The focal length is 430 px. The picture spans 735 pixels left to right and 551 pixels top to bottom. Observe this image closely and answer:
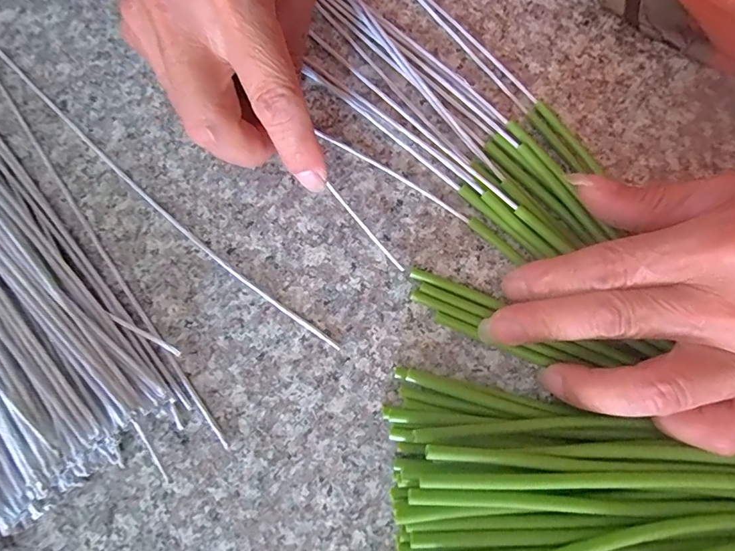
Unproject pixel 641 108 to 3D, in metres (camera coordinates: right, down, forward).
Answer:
(0.151, -0.092, 0.232)

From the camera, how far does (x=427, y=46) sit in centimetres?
24.5

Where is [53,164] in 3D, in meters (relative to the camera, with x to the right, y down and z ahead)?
(-0.166, -0.059, 0.236)

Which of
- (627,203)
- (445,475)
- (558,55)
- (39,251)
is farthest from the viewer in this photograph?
(558,55)

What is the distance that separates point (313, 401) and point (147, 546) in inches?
3.69

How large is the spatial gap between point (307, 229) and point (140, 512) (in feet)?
0.49

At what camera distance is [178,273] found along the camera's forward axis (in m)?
0.22

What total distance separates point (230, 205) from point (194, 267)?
3.6 centimetres

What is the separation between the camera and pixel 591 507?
0.16 meters

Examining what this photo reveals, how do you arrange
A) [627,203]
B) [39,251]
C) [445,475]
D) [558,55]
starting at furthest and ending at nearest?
[558,55]
[39,251]
[627,203]
[445,475]

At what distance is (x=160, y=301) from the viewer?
0.22m

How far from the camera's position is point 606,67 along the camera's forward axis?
0.781 feet

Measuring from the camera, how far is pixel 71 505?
0.20 meters

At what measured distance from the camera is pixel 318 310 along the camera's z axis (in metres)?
0.21

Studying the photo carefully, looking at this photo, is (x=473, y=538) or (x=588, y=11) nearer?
(x=473, y=538)

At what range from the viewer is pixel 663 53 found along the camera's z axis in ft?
0.78

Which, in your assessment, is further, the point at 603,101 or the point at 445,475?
the point at 603,101

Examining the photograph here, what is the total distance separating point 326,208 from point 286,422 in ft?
0.35

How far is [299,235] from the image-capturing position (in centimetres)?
22.3

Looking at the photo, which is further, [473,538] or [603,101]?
[603,101]

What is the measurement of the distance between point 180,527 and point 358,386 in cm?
9.9

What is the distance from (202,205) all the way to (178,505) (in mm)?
142

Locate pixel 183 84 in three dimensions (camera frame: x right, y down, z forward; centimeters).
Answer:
(-7.1, -7.4, 17.0)
